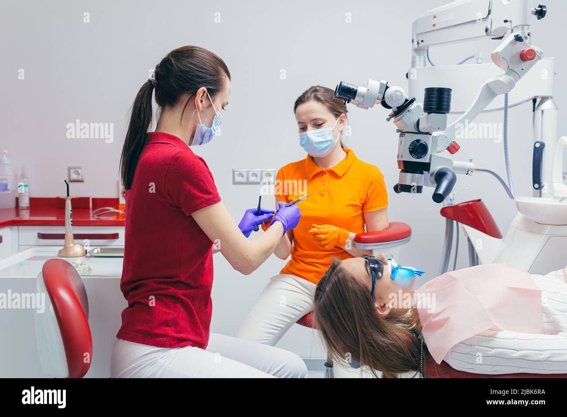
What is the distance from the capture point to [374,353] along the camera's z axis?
1152mm

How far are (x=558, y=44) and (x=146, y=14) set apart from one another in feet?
7.55

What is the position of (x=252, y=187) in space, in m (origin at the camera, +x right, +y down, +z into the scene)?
(-0.18, -0.12, 2.65)

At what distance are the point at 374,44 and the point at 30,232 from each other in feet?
6.70

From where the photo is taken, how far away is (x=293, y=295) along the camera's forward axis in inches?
70.1

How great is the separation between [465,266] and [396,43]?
1322 millimetres

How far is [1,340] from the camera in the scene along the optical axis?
1.33 m

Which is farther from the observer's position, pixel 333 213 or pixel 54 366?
pixel 333 213

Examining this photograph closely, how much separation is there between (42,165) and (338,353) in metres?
2.19

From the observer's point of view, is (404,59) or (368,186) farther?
(404,59)

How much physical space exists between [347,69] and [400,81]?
11.9 inches

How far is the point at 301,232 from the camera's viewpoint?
6.23 ft

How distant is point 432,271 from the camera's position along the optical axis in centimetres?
271

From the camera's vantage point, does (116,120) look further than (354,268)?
Yes

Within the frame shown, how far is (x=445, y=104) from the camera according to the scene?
1.14m

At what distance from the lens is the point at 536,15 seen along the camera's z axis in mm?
1397

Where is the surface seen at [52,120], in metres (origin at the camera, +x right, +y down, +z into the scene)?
(-1.31, -0.50, 2.65)

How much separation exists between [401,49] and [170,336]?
2112mm

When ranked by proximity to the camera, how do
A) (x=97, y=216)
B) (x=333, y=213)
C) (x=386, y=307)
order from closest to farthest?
(x=386, y=307)
(x=333, y=213)
(x=97, y=216)

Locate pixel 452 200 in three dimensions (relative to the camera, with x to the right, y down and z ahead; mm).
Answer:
(850, -38, 2342)

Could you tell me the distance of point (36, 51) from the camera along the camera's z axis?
2.63 meters

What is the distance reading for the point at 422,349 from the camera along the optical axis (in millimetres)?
1166

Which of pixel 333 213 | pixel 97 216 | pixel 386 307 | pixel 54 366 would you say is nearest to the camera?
pixel 54 366
